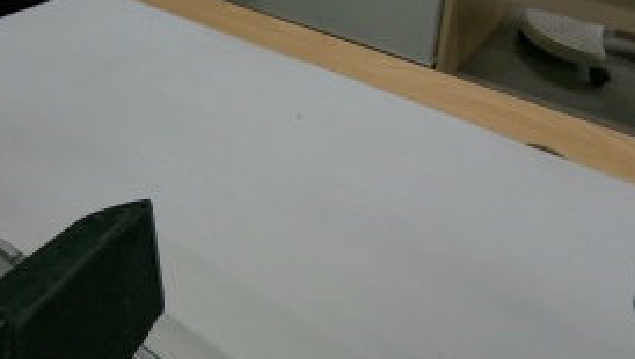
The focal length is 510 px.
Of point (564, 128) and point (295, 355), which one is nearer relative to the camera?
point (295, 355)

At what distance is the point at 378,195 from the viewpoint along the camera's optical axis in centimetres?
34.2

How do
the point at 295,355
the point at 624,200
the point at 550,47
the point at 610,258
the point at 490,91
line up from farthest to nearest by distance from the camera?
1. the point at 550,47
2. the point at 490,91
3. the point at 624,200
4. the point at 610,258
5. the point at 295,355

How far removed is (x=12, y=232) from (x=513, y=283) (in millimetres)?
305

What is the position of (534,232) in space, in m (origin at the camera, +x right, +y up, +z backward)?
(0.139, -0.034, -0.312)

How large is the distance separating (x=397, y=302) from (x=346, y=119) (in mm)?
179

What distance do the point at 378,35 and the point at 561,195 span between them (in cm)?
134.1

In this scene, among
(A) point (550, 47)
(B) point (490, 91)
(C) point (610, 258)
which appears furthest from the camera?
(A) point (550, 47)

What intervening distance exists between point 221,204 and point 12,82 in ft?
0.859

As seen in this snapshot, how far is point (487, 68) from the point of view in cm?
167.4

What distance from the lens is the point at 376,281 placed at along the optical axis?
287mm

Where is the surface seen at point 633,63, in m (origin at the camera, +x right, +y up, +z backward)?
(1.109, 0.406, -1.682)

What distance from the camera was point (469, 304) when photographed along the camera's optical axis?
273mm

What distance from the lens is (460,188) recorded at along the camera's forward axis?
34.5cm

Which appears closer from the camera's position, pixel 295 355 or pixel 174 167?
pixel 295 355

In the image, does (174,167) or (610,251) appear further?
(174,167)

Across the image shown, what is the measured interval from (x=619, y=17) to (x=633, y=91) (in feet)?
1.418

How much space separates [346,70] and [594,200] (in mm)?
270

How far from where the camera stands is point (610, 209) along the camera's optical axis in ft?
1.069

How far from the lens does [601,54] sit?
1.560 metres

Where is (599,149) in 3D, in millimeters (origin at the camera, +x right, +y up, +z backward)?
(237, 25, -406)

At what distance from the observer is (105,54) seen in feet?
1.651

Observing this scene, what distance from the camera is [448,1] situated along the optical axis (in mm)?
1428
